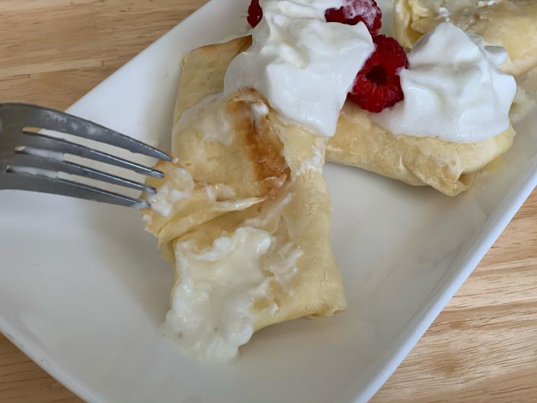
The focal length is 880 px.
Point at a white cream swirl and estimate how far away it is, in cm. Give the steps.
Location: (452, 90)
Edge pixels: (377, 122), (505, 56)
Size in the image = √((505 - 377)² + (122 - 56)²) = 144 px
Actual size ≈ 4.7 cm
Depth = focal length · actual size / size in the image = 880 · 4.7 / 144 = 28.7 cm
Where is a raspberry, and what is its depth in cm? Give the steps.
Location: (380, 76)
Edge pixels: (368, 110), (394, 39)
Size in the image = √((394 - 368)² + (110 - 39)²) = 76 px
Actual size ≈ 2.5 cm
Depth = focal length · actual size / size in the image = 880 · 2.5 / 76 = 28.9 cm
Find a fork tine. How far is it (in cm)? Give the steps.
Location: (68, 168)
Edge pixels: (11, 156), (155, 190)
Size in the image = √((155 - 11)² + (190 - 156)²) = 148 px
Actual size ≈ 4.3 cm
Depth = focal length · actual size / size in the image = 880 · 4.3 / 148 = 25.6 cm
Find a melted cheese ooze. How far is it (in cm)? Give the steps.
Location: (225, 290)
Edge pixels: (181, 347), (270, 234)
Size in the image = √((270 - 181)² + (347 - 234)²) = 144 px
Actual size ≈ 4.2 cm
Depth = focal length · actual size / size in the image = 880 · 4.2 / 144 = 25.7 cm
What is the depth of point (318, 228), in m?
0.269
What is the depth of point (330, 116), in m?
0.281
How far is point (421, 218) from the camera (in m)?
0.290
